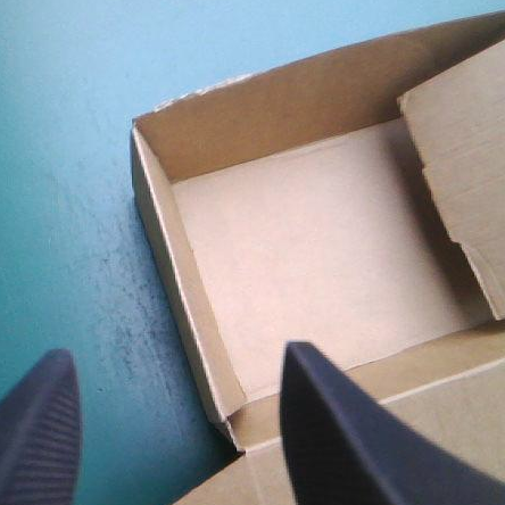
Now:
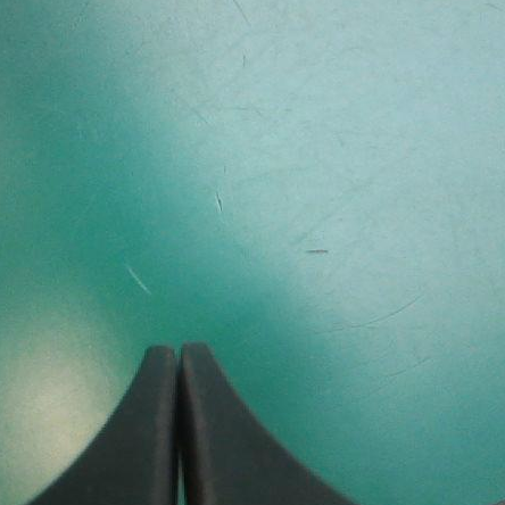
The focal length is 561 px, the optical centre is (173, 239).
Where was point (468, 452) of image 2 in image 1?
out of view
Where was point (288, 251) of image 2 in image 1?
out of view
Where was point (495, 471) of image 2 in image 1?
out of view
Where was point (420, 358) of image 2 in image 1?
out of view
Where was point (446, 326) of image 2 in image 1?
out of view
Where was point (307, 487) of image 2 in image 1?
on the gripper
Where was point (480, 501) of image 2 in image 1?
out of view
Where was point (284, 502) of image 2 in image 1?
on the gripper
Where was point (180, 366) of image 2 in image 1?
on the gripper
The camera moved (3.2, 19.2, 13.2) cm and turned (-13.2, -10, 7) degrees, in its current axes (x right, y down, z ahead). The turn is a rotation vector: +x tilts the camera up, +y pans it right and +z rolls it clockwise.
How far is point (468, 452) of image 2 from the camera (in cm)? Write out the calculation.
Same point in image 1: out of view, so can't triangulate
Estimated depth: about 23.8 cm
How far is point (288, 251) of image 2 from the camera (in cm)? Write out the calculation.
Same point in image 1: out of view, so can't triangulate
Estimated depth: about 25.9 cm
